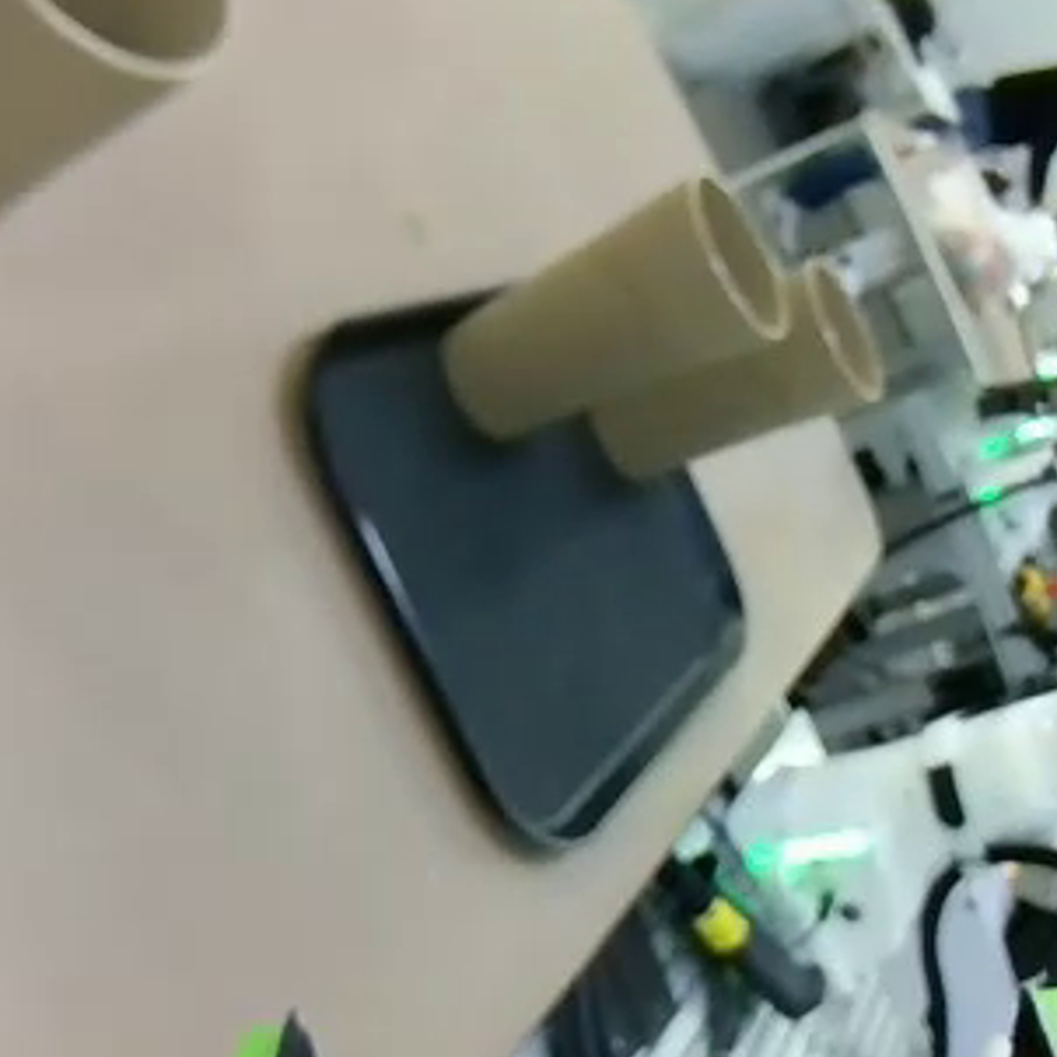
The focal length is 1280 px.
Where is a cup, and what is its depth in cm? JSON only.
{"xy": [680, 288], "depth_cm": 55.3}
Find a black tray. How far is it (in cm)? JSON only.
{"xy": [565, 593], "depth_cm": 66.6}
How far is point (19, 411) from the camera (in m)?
0.407
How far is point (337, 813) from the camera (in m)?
0.475
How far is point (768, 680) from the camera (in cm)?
85.1
